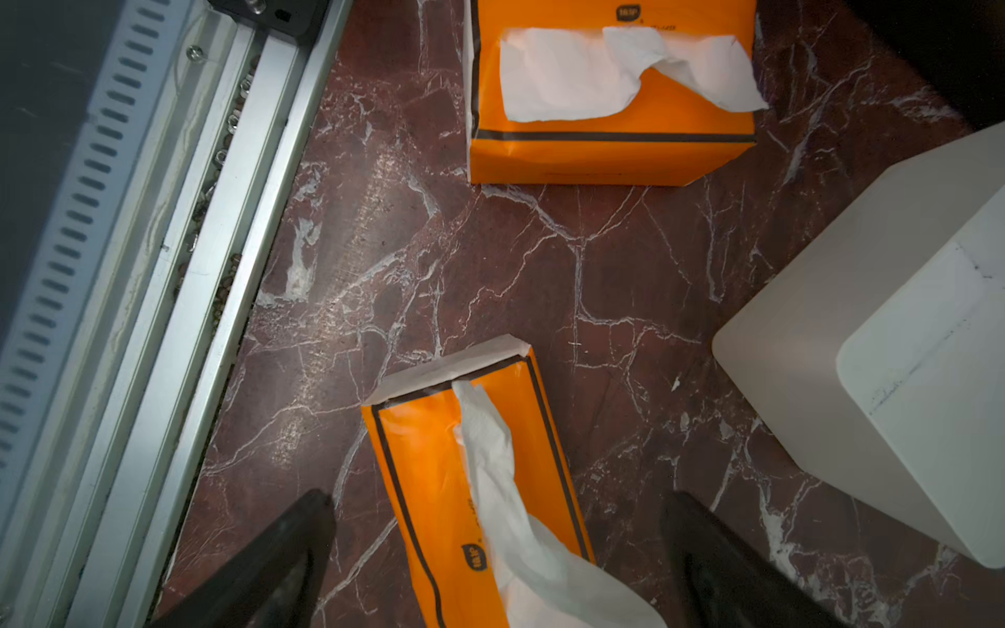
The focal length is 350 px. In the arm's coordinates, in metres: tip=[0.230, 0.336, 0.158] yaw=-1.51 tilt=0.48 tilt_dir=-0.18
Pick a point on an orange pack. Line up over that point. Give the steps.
Orange pack: at (413, 408)
Spot straight below the gripper: (484, 456)
Gap right in the image ≈ -0.030 m
Gap up in the image ≈ 0.005 m
Image right, in the arm's axes = (cos(yaw), sin(yaw)) = (cos(-1.51), sin(-1.51)) = (0.061, -0.998)
Image up, in the arm's axes = (-sin(yaw), cos(yaw)) = (0.998, 0.061)
Move = gap right × image right + gap up × image up = -0.030 × (0.061, -0.998) + 0.005 × (0.998, 0.061) = (0.003, 0.030) m
New position = tip + move = (0.230, 0.336) + (0.003, 0.030) = (0.233, 0.366) m
Distance to move = √(0.003² + 0.030²) = 0.030 m
Already lined up (within 0.02 m)? 0.030 ≥ 0.02, so no
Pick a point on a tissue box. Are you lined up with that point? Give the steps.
Tissue box: at (671, 138)
Spot straight below the gripper: (484, 456)
Gap right in the image ≈ 0.100 m
Gap up in the image ≈ 0.133 m
Image right, in the arm's axes = (cos(yaw), sin(yaw)) = (cos(-1.51), sin(-1.51)) = (0.061, -0.998)
Image up, in the arm's axes = (-sin(yaw), cos(yaw)) = (0.998, 0.061)
Move = gap right × image right + gap up × image up = 0.100 × (0.061, -0.998) + 0.133 × (0.998, 0.061) = (0.139, -0.092) m
New position = tip + move = (0.230, 0.336) + (0.139, -0.092) = (0.369, 0.244) m
Distance to move = √(0.139² + (-0.092)²) = 0.167 m
Lined up (within 0.02 m)? 0.167 ≥ 0.02, so no
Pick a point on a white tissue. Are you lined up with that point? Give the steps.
White tissue: at (570, 75)
Spot straight below the gripper: (484, 456)
Gap right in the image ≈ 0.045 m
Gap up in the image ≈ 0.157 m
Image right, in the arm's axes = (cos(yaw), sin(yaw)) = (cos(-1.51), sin(-1.51)) = (0.061, -0.998)
Image up, in the arm's axes = (-sin(yaw), cos(yaw)) = (0.998, 0.061)
Move = gap right × image right + gap up × image up = 0.045 × (0.061, -0.998) + 0.157 × (0.998, 0.061) = (0.159, -0.035) m
New position = tip + move = (0.230, 0.336) + (0.159, -0.035) = (0.389, 0.301) m
Distance to move = √(0.159² + (-0.035)²) = 0.163 m
Lined up (within 0.02 m)? 0.163 ≥ 0.02, so no
